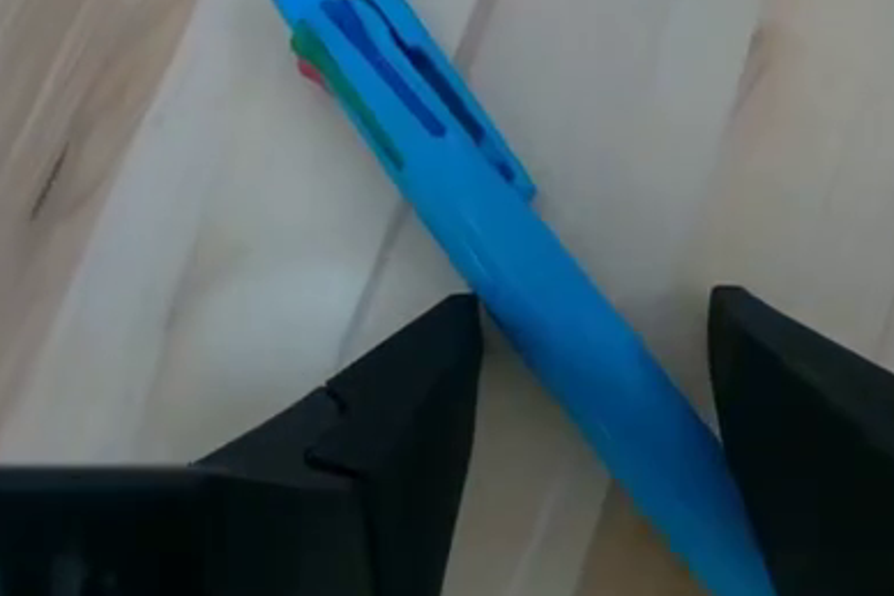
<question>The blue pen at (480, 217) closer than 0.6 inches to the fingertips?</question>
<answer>no</answer>
